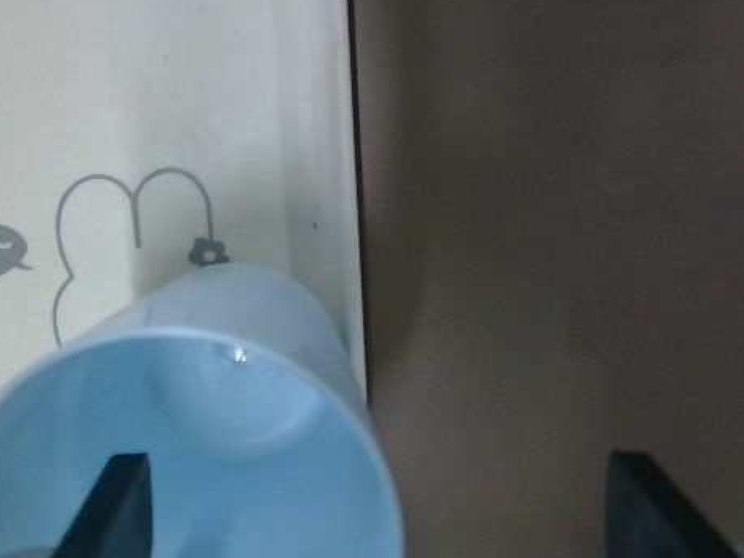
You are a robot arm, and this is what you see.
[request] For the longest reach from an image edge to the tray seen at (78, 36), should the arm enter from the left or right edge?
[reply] Right
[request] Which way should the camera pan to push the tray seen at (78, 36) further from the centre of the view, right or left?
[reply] Right
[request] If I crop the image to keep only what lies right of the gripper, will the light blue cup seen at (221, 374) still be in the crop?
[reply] No
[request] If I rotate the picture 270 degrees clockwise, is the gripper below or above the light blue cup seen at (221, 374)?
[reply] Above
